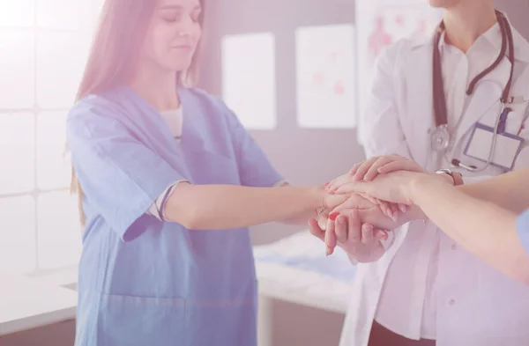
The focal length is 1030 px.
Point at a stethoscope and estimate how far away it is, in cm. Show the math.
Pixel: (440, 99)
Edge pixels: (450, 164), (496, 11)
Size in pixels = sqrt((496 - 450)^2 + (164 - 11)^2) = 160 px
Actual size ≈ 31.0 cm
Distance = focal length * actual size / size in pixels = 1030 * 31.0 / 160 = 199.6 cm
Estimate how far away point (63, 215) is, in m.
2.50
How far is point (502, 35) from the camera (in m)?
2.00
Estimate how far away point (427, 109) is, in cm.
200.5
